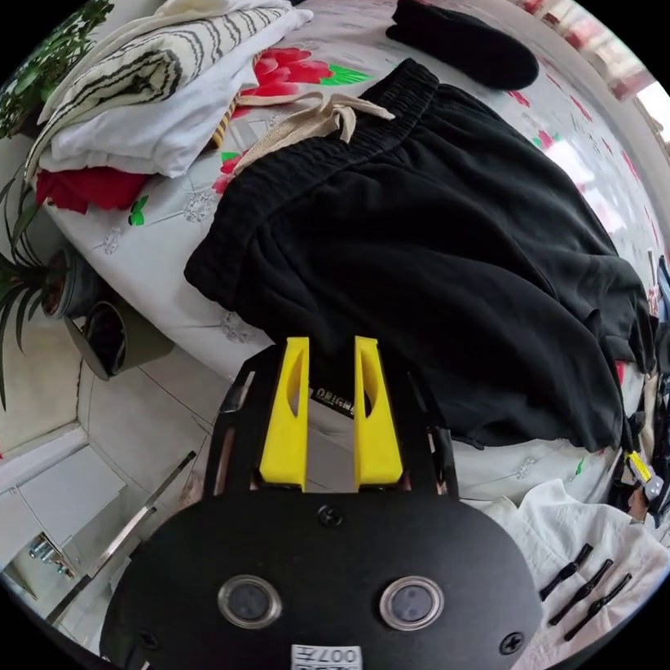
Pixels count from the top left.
| pixel (255, 415) observed depth | 0.077 meters |
| dist pixel (219, 191) to pixel (183, 252) | 0.065 meters |
| distance camera to pixel (298, 267) | 0.158 meters |
| pixel (163, 291) depth (from camera) | 0.171 meters |
| pixel (298, 267) to pixel (255, 415) straight line | 0.111 meters |
